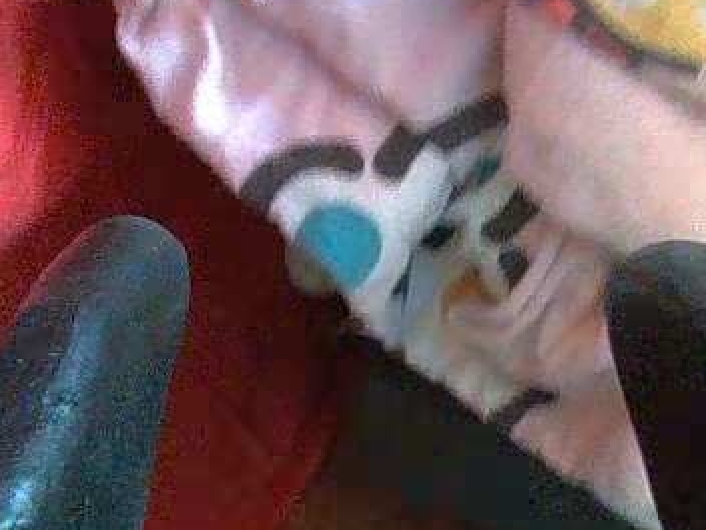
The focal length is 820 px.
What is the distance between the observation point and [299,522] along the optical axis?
589 mm

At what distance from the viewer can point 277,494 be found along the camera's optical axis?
0.553m

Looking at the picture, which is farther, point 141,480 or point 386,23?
point 386,23

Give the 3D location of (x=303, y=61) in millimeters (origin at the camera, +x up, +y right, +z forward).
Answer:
(57, -14, 223)

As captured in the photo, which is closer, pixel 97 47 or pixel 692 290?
pixel 692 290

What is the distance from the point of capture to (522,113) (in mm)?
203

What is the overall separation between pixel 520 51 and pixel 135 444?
153 mm

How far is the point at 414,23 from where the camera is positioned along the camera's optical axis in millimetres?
214

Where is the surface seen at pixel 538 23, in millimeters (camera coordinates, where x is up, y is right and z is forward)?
(59, 45, 194)

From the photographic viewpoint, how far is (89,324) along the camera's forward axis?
73 mm

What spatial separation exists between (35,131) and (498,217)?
0.136 m

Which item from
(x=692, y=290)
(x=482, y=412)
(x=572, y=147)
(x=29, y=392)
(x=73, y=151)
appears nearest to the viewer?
(x=29, y=392)

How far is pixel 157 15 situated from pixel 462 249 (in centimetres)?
11.5

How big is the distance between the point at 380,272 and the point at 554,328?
58 mm

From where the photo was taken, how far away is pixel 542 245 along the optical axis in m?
0.237

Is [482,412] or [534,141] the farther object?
[482,412]

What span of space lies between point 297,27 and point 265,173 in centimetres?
4.2

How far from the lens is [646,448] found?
0.095 metres

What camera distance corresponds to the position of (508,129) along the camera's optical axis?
21.0 cm

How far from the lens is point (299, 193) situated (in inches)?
8.51

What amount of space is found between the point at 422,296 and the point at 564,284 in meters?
0.074

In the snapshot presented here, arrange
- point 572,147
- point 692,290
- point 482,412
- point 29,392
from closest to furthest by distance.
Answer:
point 29,392 < point 692,290 < point 572,147 < point 482,412

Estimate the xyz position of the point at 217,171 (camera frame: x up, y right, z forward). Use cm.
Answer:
(2.6, -3.7, 22.0)
